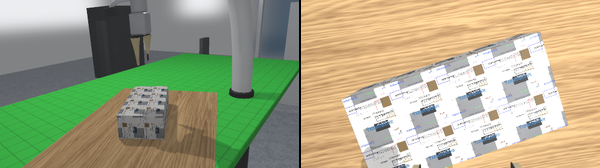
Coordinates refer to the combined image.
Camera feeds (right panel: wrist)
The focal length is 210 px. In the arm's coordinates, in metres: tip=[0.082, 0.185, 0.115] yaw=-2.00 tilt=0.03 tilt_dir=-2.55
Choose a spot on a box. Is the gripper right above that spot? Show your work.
Box: at (456, 109)
Spot straight below the gripper: (455, 112)
Error right in the picture: about 0.001 m
Error up in the picture: about 0.004 m
Picture right, in the arm's axes = (cos(yaw), sin(yaw)) = (cos(-2.00), sin(-2.00)) = (-0.416, -0.909)
Picture up, in the arm's axes = (-sin(yaw), cos(yaw)) = (0.909, -0.416)
Move = error right * picture right + error up * picture up = 0.001 * (-0.416, -0.909) + 0.004 * (0.909, -0.416) = (0.003, -0.003) m
New position = tip + move = (0.082, 0.185) + (0.003, -0.003) = (0.085, 0.182) m
Length of the move = sqrt(0.003^2 + (-0.003)^2) = 0.004 m
Lined up (within 0.02 m)? 0.004 < 0.02, so yes
